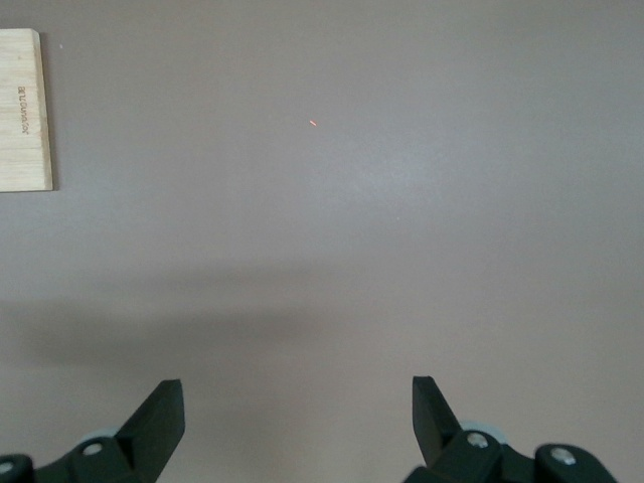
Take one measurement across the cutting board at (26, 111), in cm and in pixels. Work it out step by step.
Physical size ≈ 23.8 cm
Edge pixels: (26, 29), (26, 190)
Size in pixels = 190 - 29 = 161 px
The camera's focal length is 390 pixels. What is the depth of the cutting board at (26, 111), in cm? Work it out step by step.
Depth = focal length · physical size / size in pixels = 390 · 23.8 / 161 = 57.7 cm
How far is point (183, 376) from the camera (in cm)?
63.0
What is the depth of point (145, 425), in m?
0.117
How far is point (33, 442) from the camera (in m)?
0.645
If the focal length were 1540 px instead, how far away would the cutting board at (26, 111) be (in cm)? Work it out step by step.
Depth = focal length · physical size / size in pixels = 1540 · 23.8 / 161 = 227.7 cm
